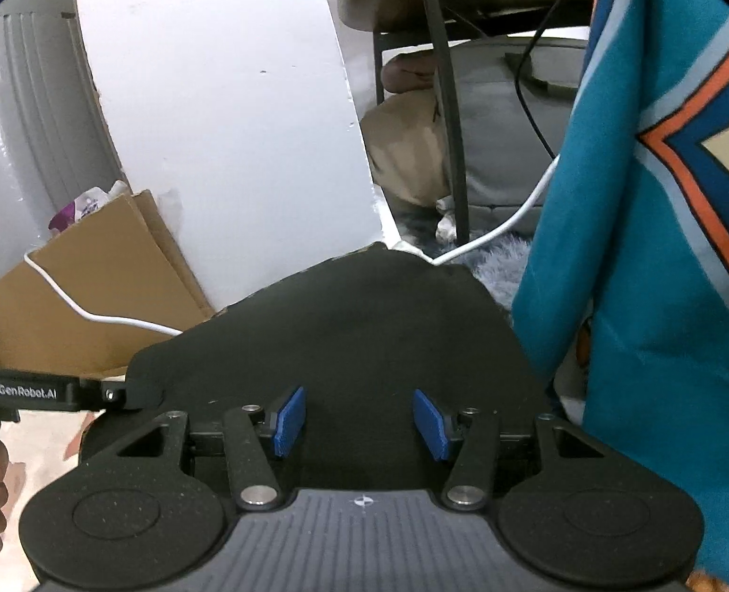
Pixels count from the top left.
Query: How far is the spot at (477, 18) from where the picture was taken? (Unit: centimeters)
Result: 43.2 centimeters.
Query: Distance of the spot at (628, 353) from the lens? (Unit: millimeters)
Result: 117 millimeters.
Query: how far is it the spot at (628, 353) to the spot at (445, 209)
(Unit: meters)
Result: 0.451 meters.
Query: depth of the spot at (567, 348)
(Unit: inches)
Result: 7.0 inches.
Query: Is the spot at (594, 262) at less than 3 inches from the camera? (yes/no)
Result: No.
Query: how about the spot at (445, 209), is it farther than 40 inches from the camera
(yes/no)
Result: No.
